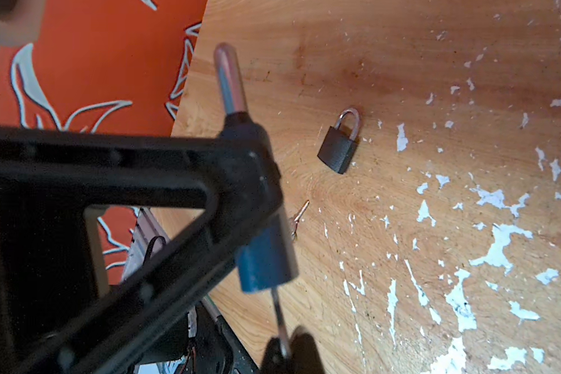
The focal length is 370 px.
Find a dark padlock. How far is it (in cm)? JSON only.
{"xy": [339, 146], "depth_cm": 31.5}
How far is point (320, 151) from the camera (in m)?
0.330
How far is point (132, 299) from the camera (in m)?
0.070
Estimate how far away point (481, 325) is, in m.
0.210
